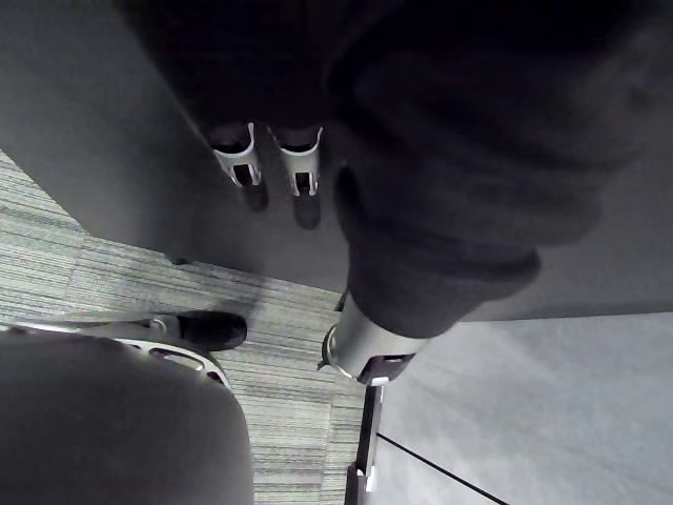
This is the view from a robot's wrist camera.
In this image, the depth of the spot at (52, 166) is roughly 7.1 inches.
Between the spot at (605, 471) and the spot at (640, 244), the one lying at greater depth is the spot at (605, 471).
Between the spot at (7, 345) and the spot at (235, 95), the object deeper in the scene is the spot at (7, 345).
